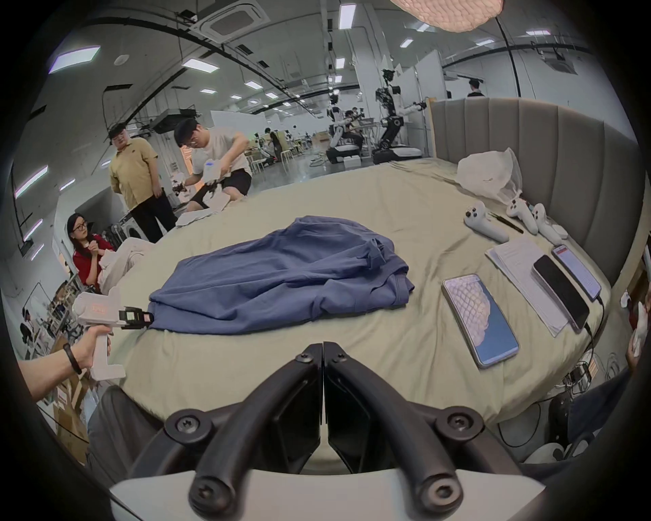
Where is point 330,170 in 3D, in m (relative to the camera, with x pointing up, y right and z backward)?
(1.749, 0.081, -3.448)

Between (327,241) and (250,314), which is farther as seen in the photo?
(327,241)

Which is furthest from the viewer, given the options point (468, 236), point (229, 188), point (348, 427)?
point (229, 188)

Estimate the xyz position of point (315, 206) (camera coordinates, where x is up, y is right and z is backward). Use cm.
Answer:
(19.1, -3.5, -65.2)

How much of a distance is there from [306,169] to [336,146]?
0.882 meters

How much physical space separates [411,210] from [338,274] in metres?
0.313

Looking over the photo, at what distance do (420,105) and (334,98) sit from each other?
219.6 centimetres

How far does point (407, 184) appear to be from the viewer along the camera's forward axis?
642 millimetres

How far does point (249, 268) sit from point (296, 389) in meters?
0.400

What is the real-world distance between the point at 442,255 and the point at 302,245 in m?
0.293

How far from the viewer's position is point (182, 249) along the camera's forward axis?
691 millimetres

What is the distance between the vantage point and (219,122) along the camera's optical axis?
494.9cm

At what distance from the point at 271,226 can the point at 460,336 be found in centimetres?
58.1

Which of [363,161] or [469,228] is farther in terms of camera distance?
[363,161]

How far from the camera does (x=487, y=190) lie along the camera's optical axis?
0.424m

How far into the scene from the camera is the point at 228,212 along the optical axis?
91.1cm

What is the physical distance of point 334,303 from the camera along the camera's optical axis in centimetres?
27.3

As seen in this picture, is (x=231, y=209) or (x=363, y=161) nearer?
(x=231, y=209)

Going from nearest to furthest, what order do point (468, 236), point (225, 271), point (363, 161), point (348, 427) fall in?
point (348, 427), point (468, 236), point (225, 271), point (363, 161)

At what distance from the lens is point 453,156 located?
0.744 m

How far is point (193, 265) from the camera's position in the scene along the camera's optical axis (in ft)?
1.701

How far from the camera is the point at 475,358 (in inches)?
6.68

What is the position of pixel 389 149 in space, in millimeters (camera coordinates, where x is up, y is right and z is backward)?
(1511, 858, -2233)
